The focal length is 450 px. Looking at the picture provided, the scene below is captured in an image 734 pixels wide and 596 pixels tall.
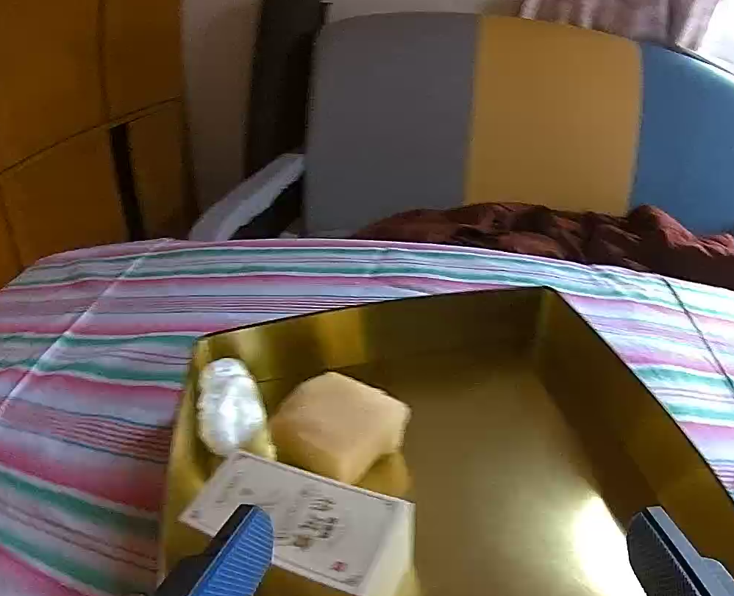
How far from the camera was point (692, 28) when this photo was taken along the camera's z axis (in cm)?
79.7

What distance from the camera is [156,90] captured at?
43.85 inches

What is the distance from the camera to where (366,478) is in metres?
0.26

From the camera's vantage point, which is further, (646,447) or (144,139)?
(144,139)

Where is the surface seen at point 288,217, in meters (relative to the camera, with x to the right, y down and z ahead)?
(-0.198, -0.203, 1.112)

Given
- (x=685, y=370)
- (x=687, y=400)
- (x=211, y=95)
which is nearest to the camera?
(x=687, y=400)

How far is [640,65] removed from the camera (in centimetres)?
81.3

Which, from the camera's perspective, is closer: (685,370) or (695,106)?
(685,370)

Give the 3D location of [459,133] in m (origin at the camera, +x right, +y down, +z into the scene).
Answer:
(0.189, -0.372, 0.947)

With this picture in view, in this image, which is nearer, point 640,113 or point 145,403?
point 145,403

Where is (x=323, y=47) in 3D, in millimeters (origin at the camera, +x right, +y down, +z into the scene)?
(-126, -604, 964)

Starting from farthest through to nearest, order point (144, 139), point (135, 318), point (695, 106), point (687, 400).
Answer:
1. point (144, 139)
2. point (695, 106)
3. point (135, 318)
4. point (687, 400)

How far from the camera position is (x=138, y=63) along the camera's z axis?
100.4cm

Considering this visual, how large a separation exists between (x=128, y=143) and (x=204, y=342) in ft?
3.27

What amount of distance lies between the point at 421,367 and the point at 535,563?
0.572 feet

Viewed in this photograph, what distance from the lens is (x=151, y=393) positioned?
1.110 ft

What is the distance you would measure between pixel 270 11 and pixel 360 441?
1.17 m

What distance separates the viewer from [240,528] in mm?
92

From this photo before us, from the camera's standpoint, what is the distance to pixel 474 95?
91.5 centimetres

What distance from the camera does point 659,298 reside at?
16.86 inches

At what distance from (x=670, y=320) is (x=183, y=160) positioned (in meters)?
1.37

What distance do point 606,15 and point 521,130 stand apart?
479mm

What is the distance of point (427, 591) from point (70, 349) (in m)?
0.42
